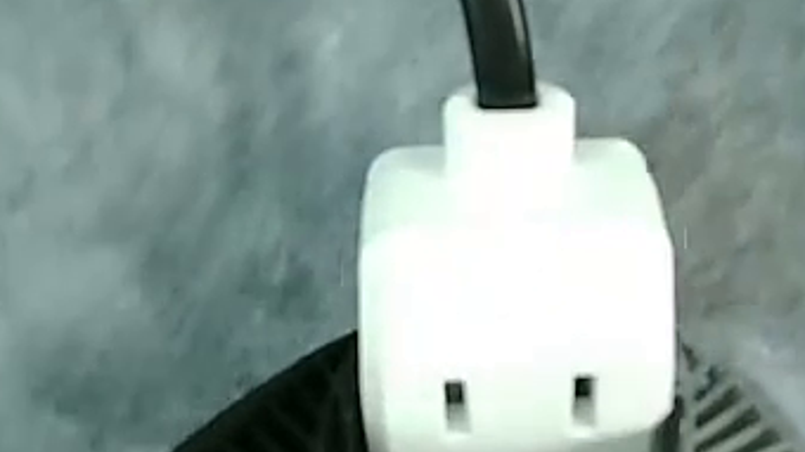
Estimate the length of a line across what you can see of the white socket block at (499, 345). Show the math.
Real size ≈ 3.1 cm
Opposite edges: (361, 345), (673, 345)
Size in pixels = 673 - 361 = 312 px
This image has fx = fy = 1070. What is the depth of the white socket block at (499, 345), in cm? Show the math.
Depth = focal length × real size / size in pixels = 1070 × 3.1 / 312 = 10.6 cm
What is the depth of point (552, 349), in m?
0.106
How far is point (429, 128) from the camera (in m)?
0.135
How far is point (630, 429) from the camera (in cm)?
10.9
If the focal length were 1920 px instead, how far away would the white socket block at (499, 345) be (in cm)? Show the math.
Depth = focal length × real size / size in pixels = 1920 × 3.1 / 312 = 19.1 cm
